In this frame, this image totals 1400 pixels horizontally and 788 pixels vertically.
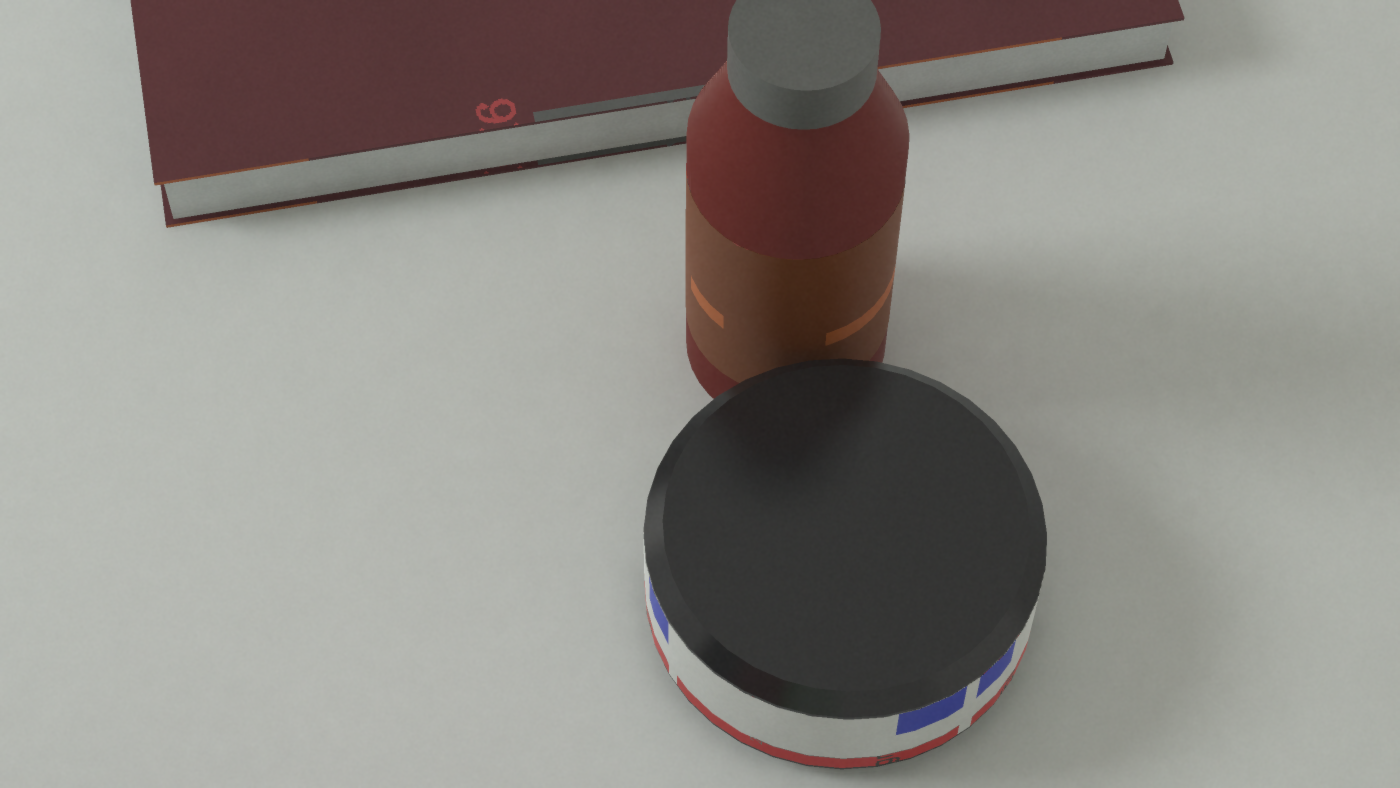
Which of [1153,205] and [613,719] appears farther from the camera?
[1153,205]

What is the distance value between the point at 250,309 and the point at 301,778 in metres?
0.119

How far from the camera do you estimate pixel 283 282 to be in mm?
675

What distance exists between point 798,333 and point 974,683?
0.280ft

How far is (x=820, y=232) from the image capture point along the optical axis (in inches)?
23.12

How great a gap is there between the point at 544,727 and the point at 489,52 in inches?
6.59

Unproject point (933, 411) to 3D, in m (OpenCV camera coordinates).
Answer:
(0.050, 0.004, 0.618)

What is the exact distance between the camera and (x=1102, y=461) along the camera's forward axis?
0.652 meters

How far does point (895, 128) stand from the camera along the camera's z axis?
58.9 centimetres

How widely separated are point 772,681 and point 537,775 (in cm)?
6.0

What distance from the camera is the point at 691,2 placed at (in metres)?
0.693

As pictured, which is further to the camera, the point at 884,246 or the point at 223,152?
the point at 223,152

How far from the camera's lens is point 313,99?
67.8cm

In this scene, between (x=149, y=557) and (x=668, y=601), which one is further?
(x=149, y=557)

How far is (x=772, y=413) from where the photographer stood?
61.7 centimetres

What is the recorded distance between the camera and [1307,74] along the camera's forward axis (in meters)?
0.707

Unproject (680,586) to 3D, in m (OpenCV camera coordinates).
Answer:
(-0.004, 0.040, 0.597)
